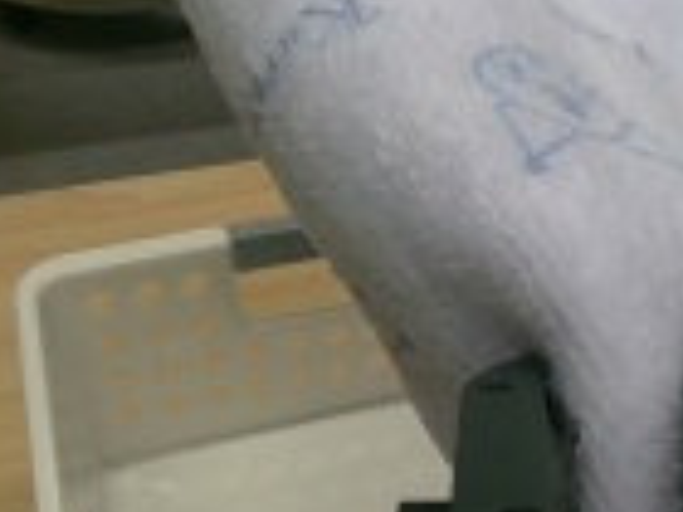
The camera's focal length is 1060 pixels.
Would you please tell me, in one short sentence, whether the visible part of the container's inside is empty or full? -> The visible part of its inside is empty.
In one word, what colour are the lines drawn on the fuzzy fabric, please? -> Blue
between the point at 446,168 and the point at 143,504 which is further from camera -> the point at 143,504
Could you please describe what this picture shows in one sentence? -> A fuzzy white cloth with blue line drawings is in front of a dark gripper finger, with a white basket with holes in its side on a wooden surface behind it.
